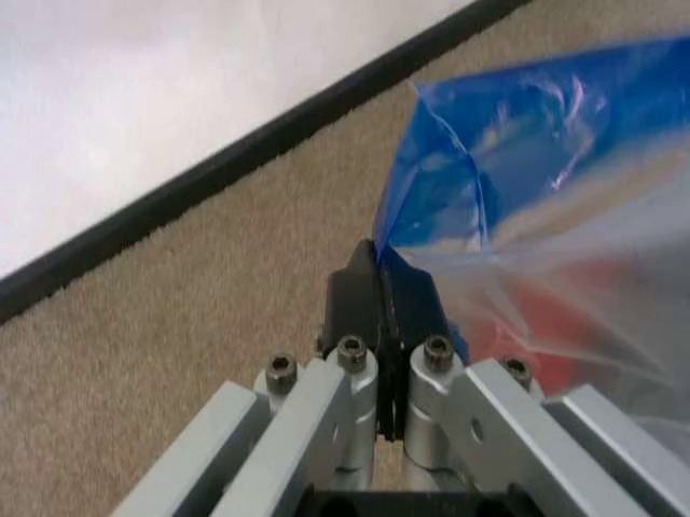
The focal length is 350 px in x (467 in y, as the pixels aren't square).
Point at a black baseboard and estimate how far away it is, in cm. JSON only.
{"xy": [217, 171], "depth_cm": 40.9}
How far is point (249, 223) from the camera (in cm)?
43.0
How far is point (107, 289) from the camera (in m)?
0.40
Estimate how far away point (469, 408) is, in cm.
7.7
